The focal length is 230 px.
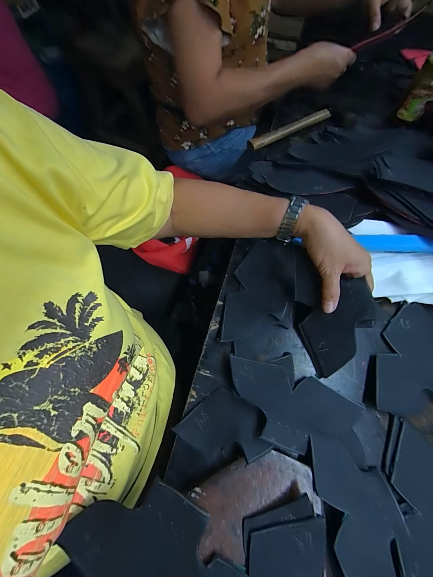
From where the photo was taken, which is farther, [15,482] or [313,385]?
[313,385]

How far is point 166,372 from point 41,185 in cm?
27.6

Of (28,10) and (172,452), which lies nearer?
(172,452)

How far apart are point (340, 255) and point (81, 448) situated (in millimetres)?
323

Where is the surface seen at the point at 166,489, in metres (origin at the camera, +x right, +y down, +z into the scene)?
(-0.043, 0.175, 0.196)

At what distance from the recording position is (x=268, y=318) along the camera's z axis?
0.339m

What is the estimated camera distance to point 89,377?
0.185 m

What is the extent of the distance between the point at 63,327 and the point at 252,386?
0.727 ft

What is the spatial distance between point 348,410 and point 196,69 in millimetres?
640

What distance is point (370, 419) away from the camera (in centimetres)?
29.4

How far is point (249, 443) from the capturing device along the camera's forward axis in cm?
26.8

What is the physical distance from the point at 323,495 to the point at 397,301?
27.6 cm

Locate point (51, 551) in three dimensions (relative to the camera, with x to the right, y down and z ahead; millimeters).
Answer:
(-141, 225, 192)

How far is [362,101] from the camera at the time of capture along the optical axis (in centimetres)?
52.4

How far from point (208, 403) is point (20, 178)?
295 millimetres

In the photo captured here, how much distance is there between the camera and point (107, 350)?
0.661ft

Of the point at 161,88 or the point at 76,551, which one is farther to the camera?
the point at 161,88

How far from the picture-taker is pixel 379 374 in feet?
1.004

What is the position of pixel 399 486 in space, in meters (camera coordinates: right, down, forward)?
(0.213, 0.230, 0.261)

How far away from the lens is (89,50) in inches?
44.63

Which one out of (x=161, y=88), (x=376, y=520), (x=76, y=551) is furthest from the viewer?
(x=161, y=88)

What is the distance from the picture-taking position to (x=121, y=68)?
1.138 meters

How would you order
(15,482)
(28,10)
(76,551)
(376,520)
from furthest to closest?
(28,10)
(376,520)
(76,551)
(15,482)
